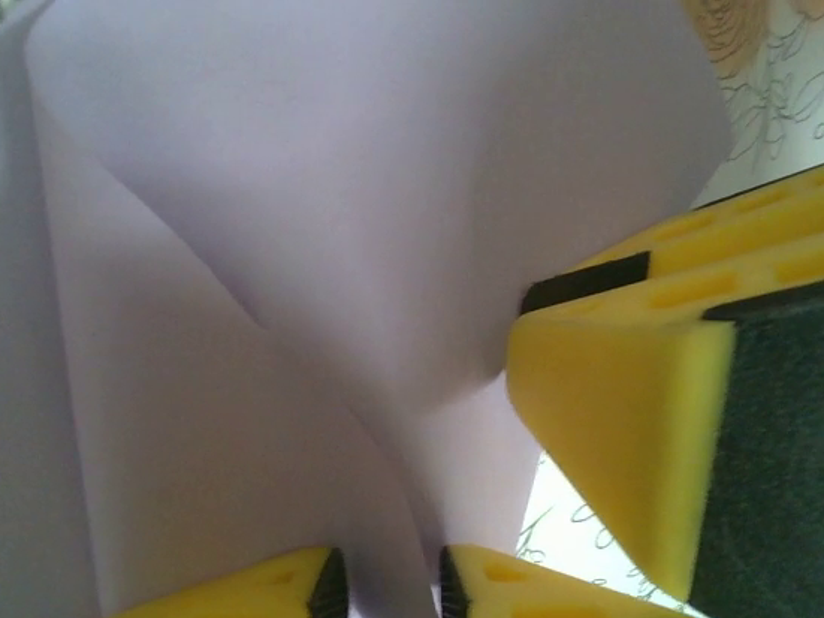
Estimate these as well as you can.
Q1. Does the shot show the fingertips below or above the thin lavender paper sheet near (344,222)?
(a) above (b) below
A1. b

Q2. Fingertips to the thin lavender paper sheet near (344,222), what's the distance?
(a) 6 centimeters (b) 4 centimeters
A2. a

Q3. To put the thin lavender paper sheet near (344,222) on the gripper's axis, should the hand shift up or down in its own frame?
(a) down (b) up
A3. b

